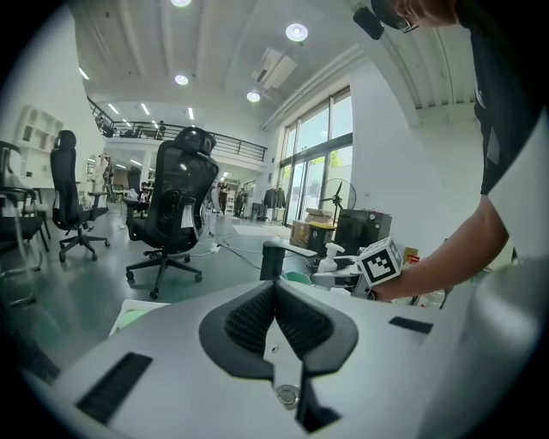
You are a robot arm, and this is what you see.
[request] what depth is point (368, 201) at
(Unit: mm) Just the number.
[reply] 2214
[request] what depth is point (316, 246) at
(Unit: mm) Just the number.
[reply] 2350
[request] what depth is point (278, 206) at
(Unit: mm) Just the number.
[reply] 5275
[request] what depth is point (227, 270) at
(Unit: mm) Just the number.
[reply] 1321
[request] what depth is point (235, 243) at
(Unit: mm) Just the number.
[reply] 2298
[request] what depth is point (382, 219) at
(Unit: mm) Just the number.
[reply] 1330
